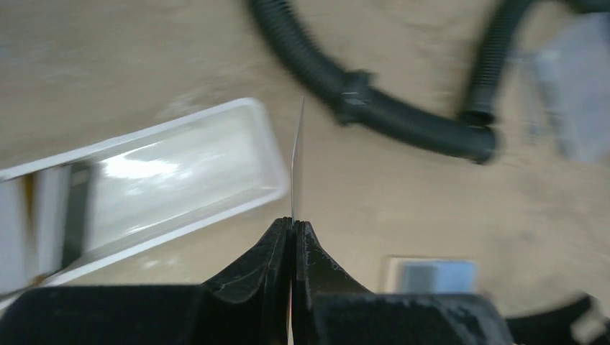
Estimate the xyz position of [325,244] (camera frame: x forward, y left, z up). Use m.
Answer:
(0.385, -0.019, -0.086)

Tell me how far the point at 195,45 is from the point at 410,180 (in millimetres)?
311

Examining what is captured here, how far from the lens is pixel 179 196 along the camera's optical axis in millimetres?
319

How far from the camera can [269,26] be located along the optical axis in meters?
0.300

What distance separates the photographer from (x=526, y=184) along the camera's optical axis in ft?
1.665

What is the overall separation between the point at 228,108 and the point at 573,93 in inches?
21.47

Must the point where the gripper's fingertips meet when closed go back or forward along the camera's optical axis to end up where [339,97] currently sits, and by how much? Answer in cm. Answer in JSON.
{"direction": "forward", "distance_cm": 17.5}

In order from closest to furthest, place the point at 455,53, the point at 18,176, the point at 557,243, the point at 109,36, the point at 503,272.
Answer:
the point at 18,176 → the point at 109,36 → the point at 455,53 → the point at 503,272 → the point at 557,243

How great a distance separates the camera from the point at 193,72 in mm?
319

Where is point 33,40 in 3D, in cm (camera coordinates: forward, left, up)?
(27.2, 24.6, 12.0)

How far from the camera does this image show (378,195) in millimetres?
407

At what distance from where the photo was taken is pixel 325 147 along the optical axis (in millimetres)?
376

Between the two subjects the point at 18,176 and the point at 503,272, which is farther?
the point at 503,272

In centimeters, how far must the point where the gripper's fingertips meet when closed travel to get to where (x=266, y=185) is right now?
20.3

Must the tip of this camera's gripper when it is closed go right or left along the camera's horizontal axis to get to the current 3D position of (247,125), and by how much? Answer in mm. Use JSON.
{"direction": "left", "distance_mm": 58}

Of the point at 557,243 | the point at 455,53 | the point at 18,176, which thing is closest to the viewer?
the point at 18,176

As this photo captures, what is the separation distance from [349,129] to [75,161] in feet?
0.927

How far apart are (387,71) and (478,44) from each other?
164 mm

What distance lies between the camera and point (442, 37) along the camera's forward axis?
0.430 metres

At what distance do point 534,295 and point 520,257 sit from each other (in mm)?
82

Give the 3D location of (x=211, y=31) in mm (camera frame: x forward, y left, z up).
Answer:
(322, 103, 151)

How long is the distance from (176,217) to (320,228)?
165mm

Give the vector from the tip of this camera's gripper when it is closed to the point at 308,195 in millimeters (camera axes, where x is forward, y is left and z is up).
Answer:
(225, -7, 0)

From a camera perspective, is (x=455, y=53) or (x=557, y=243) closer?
(x=455, y=53)

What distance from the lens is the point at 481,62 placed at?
16.15 inches

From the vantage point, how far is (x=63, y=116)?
28.3 cm

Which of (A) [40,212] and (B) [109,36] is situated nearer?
(A) [40,212]
